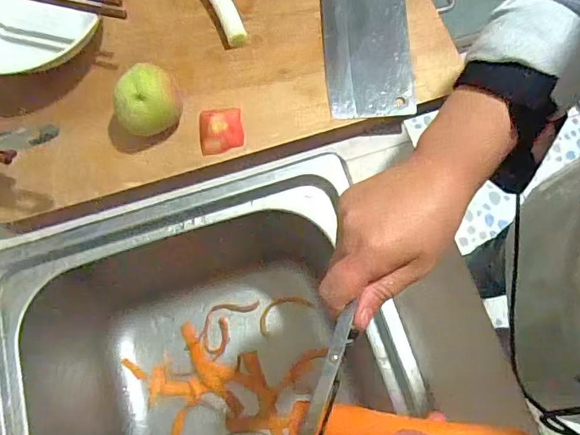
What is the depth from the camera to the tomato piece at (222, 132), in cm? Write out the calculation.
Edge pixels: (221, 109), (221, 154)
True size across the line of sight ≈ 4.3 cm
Size in pixels = 154 - 109 = 45 px
Focal length ≈ 470 px
Depth = focal length * true size / size in pixels = 470 * 4.3 / 45 = 44.9 cm
